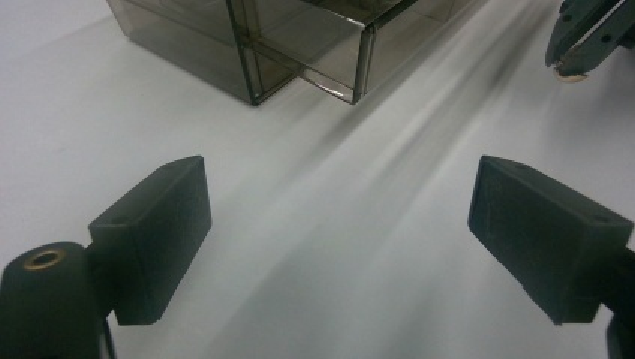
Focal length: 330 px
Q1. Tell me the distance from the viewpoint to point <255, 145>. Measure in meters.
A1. around 0.162 meters

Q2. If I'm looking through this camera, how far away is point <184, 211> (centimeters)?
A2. around 8.5 centimeters

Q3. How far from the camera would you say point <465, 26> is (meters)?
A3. around 0.228 meters

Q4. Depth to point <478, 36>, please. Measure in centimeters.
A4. around 21.8 centimeters

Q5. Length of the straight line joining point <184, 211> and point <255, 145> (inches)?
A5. around 3.2 inches

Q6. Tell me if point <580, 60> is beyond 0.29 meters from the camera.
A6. no

